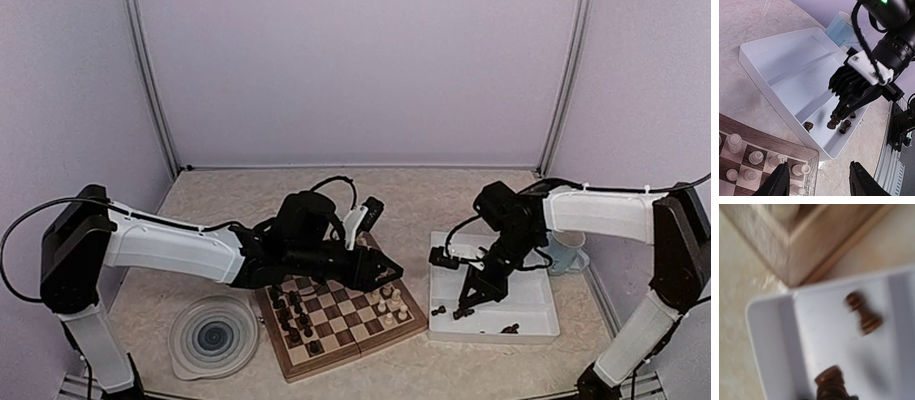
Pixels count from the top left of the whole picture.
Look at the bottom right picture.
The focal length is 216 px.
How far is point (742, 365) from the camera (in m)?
0.17
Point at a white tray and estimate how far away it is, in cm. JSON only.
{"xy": [771, 336], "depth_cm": 15.2}
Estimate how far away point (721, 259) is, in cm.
16.7
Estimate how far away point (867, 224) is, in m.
0.12
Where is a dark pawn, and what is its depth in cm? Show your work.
Location: (863, 313)
Edges: (853, 291), (874, 329)
Apparent span = √((874 − 853)² + (329 − 291)²) = 43 px
Actual span ≈ 2.6 cm
Distance = focal length × actual span ÷ apparent span = 216 × 2.6 ÷ 43 = 13.1 cm
